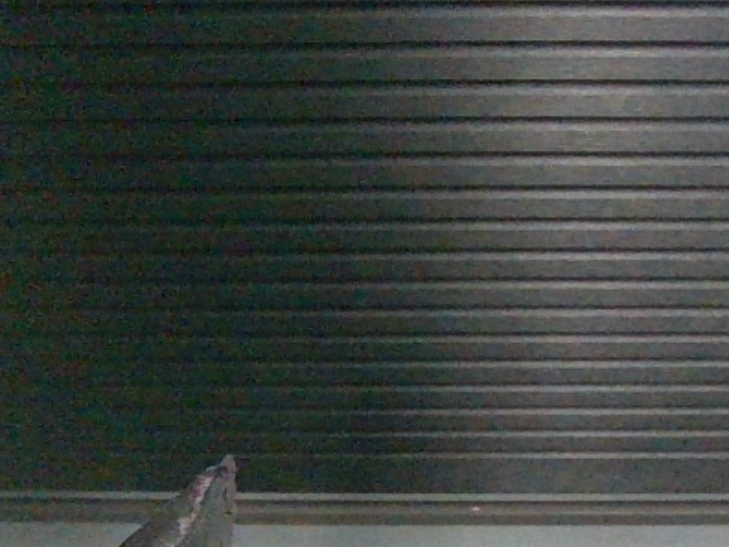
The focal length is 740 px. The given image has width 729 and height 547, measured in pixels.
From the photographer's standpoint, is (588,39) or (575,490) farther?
(575,490)

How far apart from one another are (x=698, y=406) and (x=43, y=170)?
48.3 cm

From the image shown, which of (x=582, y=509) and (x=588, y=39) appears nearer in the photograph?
(x=588, y=39)

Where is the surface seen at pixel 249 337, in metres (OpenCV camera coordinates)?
(-0.081, 0.047, 0.546)

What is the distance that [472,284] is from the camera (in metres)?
0.508

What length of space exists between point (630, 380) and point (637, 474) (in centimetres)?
8.9

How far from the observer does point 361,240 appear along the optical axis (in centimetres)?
50.3

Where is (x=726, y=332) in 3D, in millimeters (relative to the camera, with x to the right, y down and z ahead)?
(257, 41, 497)

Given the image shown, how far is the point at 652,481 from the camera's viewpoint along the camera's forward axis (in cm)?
55.6

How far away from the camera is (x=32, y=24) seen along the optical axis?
471mm

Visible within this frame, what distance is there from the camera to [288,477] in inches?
23.65

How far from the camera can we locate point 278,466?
59.6 cm

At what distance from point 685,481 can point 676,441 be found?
0.042 metres

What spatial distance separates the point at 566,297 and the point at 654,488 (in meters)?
0.188

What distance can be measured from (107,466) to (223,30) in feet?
1.168

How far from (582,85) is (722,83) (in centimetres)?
8.5

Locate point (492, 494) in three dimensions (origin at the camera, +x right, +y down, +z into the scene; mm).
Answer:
(104, 179, 583)

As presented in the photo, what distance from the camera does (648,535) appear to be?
0.587 meters

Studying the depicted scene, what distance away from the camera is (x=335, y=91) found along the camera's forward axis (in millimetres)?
463

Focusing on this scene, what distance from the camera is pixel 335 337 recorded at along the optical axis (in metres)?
0.538
